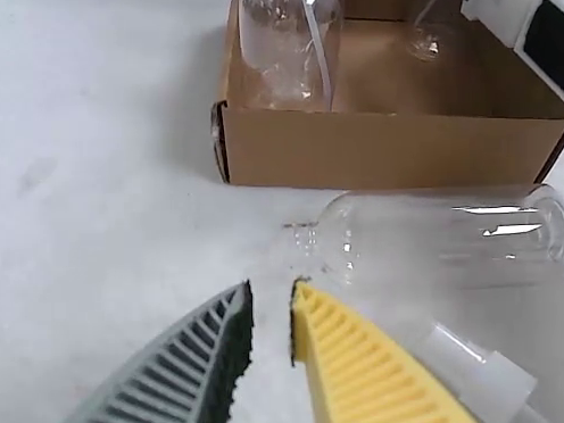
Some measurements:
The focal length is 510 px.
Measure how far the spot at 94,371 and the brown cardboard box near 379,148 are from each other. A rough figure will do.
139 millimetres

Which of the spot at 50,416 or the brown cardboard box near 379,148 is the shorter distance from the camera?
the spot at 50,416

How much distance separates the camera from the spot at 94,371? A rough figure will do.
189 millimetres

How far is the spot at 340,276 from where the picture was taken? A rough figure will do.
212 millimetres

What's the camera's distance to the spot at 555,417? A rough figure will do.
179 millimetres

